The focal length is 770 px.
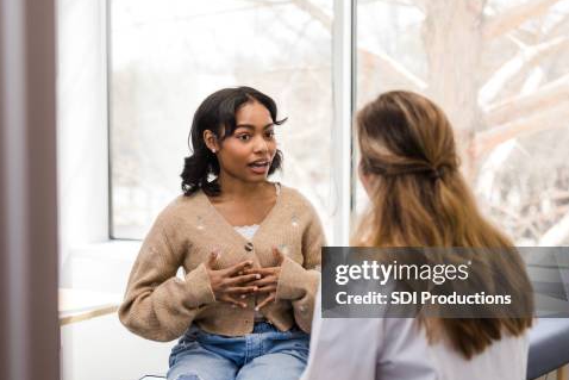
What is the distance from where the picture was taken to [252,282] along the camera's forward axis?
149cm

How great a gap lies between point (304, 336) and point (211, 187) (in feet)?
1.19

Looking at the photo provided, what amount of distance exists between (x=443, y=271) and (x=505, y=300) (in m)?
0.10

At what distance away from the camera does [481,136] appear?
2356 millimetres

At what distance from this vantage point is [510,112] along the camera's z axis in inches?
91.8

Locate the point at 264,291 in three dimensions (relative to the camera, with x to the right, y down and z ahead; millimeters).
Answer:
(-38, 197, 1500)

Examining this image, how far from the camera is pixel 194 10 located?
9.16 feet

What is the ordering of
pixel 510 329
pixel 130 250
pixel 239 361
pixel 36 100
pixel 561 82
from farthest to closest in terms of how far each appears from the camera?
1. pixel 130 250
2. pixel 561 82
3. pixel 239 361
4. pixel 510 329
5. pixel 36 100

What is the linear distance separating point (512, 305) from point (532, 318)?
42 mm

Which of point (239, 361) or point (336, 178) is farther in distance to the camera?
point (336, 178)

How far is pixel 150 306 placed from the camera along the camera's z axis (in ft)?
4.95

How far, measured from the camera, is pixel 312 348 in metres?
0.89

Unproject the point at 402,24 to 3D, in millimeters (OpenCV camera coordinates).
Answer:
(371, -519, 2453)

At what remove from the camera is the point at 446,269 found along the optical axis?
90 centimetres

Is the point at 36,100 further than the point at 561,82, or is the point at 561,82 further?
the point at 561,82

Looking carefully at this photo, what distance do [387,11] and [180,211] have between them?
1209mm

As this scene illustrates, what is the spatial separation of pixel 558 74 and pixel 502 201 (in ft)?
1.32

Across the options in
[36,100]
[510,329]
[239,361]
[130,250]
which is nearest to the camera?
[36,100]

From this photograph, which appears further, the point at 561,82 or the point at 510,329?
the point at 561,82

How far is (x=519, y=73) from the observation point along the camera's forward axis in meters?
2.32

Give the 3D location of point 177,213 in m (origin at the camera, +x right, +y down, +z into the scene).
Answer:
(-0.22, 0.05, 1.57)

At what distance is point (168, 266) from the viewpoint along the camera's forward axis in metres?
1.56

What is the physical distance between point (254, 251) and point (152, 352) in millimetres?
1141
